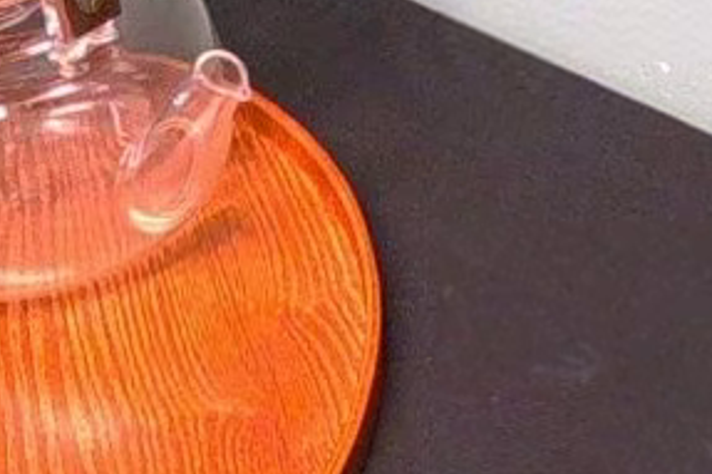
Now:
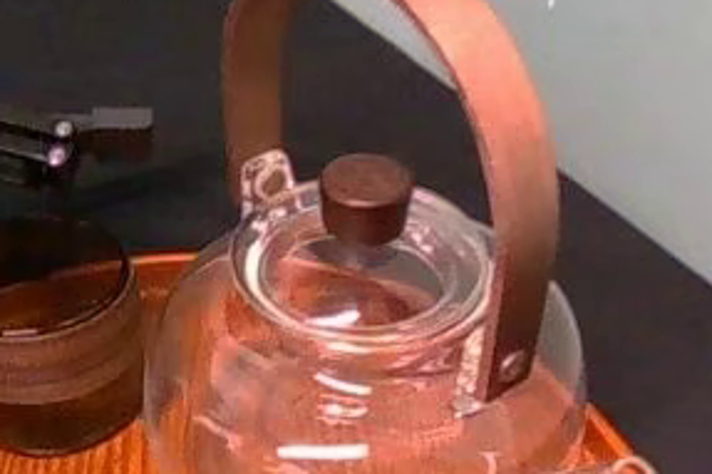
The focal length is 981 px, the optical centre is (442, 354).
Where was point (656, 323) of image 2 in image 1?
[335, 32]
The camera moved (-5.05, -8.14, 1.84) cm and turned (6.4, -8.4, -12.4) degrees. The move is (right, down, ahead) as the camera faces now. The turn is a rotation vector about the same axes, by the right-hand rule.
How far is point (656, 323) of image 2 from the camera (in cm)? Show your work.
In image 1: (335, 32)
Lens distortion: small
Without the rotation = (335, 32) rotated by (-6.4, 8.4, 12.4) degrees = (537, 149)
Parallax in y = 149 − 323 = -174 px
Pixels from centre = 149 − 354 = -205 px
Depth = (focal length × move down − pixels from centre × move ahead) / parallax = (981 × (-8.14) − (-205) × 1.84) / (-174) = (-7985.34 − (-377.2)) / (-174) = -7608.14 / (-174) = 43.7 cm
